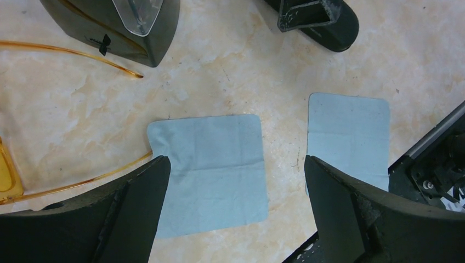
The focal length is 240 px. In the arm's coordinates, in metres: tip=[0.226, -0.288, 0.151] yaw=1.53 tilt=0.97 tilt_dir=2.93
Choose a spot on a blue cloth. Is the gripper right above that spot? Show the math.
Blue cloth: pixel (212, 145)
Where the gripper would land: (207, 156)
Error right in the picture ≈ 0.006 m
Error up in the picture ≈ 0.012 m
Picture right, in the arm's axes = (cos(yaw), sin(yaw)) = (cos(1.53), sin(1.53)) = (0.041, 0.999)
Picture up, in the arm's axes = (-sin(yaw), cos(yaw)) = (-0.999, 0.041)
Move = error right × picture right + error up × picture up = 0.006 × (0.041, 0.999) + 0.012 × (-0.999, 0.041) = (-0.012, 0.006) m
Target = tip + move = (0.226, -0.288) + (-0.012, 0.006) = (0.214, -0.282) m
Distance to move = √((-0.012)² + 0.006²) = 0.013 m
Lined up (within 0.02 m)? 0.013 < 0.02, so yes
